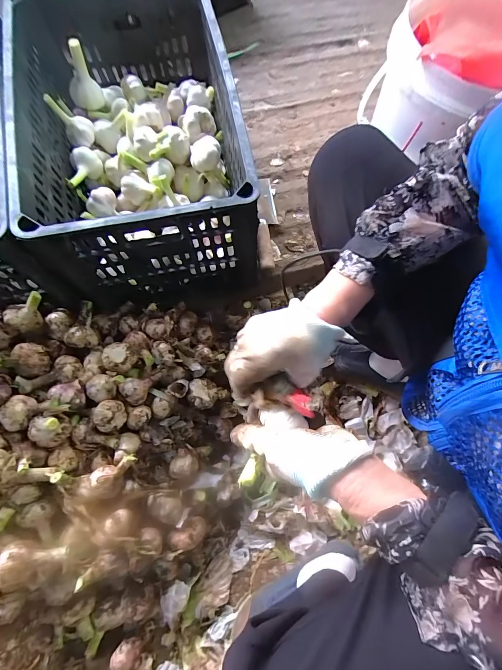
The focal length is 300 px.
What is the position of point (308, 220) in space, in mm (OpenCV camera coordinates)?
(129, -236, 666)

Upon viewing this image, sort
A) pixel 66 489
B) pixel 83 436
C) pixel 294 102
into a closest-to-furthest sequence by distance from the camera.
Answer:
pixel 66 489 → pixel 83 436 → pixel 294 102

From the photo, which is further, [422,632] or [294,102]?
[294,102]

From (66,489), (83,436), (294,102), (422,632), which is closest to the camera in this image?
(422,632)

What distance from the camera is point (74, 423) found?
0.494m

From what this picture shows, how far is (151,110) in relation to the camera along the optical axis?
0.543 meters

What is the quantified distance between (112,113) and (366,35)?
2.439 ft

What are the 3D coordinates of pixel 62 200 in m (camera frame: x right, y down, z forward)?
(-0.274, -0.190, 0.486)

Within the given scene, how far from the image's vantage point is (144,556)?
1.372 ft

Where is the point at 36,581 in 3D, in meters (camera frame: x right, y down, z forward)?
(-0.287, 0.338, 0.397)

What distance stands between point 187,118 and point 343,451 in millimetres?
575

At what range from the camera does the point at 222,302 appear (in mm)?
625

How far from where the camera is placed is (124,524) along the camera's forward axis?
0.416 meters

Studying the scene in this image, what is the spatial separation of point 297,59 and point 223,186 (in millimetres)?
494

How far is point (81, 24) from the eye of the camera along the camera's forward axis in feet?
1.686

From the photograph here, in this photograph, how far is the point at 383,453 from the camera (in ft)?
1.697

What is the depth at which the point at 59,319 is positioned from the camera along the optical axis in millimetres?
520

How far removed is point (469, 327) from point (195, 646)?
62.0 cm

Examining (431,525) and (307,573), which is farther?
(307,573)

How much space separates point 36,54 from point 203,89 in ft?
0.823

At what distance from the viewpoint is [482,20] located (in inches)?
20.05

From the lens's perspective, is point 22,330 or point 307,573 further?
point 22,330

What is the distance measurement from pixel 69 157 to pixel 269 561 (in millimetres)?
769
